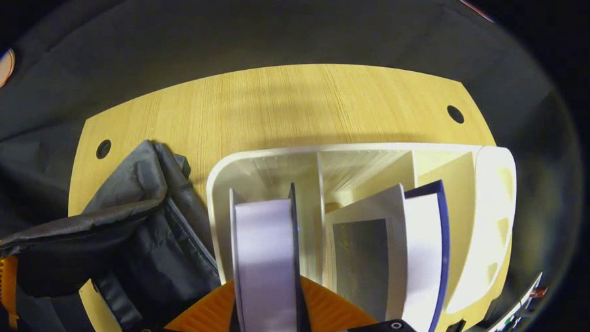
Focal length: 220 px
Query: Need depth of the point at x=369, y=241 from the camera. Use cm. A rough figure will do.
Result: Around 14cm
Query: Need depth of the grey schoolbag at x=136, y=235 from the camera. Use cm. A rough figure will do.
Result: Around 25cm
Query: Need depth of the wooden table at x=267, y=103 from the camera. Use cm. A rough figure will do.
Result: Around 38cm
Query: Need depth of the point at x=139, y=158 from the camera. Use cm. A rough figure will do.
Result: Around 29cm
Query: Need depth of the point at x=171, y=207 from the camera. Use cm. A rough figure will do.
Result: Around 26cm
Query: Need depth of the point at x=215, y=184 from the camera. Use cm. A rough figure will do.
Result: Around 15cm
